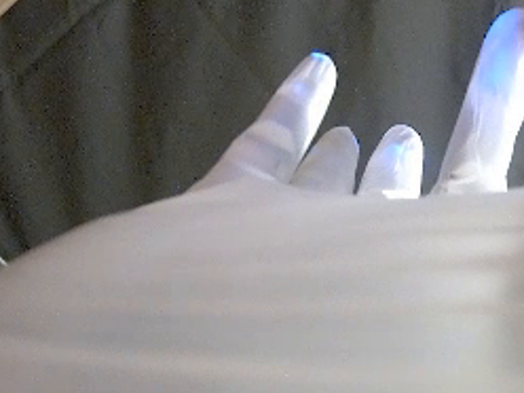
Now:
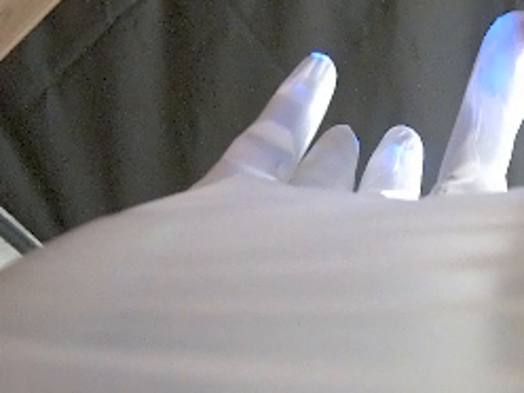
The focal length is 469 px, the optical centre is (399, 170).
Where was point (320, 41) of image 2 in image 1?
[295, 47]
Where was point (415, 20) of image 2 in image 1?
[392, 27]
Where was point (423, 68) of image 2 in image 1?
[400, 76]
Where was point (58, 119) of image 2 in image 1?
[15, 122]
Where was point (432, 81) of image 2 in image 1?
[409, 90]
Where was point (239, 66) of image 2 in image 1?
[209, 70]
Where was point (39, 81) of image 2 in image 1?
out of view
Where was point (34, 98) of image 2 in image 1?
out of view
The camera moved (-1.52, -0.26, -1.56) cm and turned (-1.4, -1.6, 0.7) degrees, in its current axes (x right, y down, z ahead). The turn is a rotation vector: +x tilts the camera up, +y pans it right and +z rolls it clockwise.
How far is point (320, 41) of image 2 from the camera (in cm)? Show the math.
Match in image 1: (295, 47)
Lens distortion: small, but non-square pixels can throw off triangulation
Depth by eye ≈ 57.7 cm
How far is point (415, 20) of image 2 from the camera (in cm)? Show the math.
Match in image 1: (392, 27)
Lens distortion: small, but non-square pixels can throw off triangulation
Depth by eye ≈ 58.9 cm
